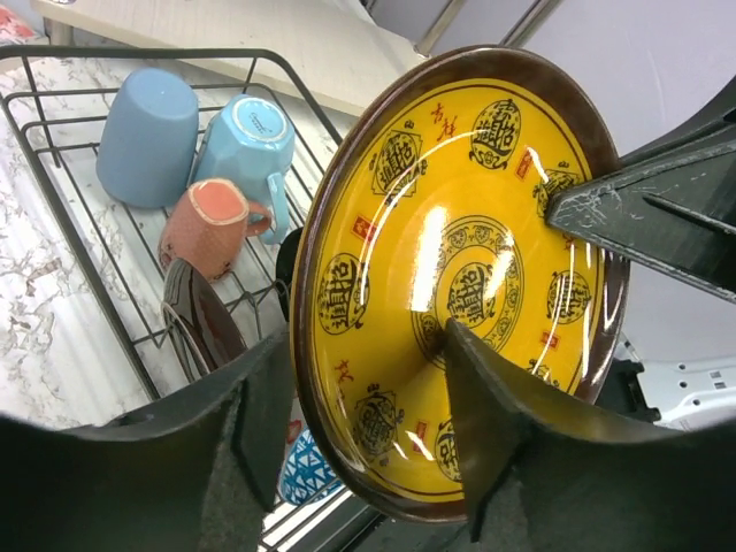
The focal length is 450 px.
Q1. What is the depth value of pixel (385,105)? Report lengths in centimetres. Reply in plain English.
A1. 11.3 centimetres from the camera.

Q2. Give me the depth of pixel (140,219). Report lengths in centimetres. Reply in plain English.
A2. I'd say 42.7 centimetres.

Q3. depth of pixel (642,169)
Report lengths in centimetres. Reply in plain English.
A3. 16.4 centimetres.

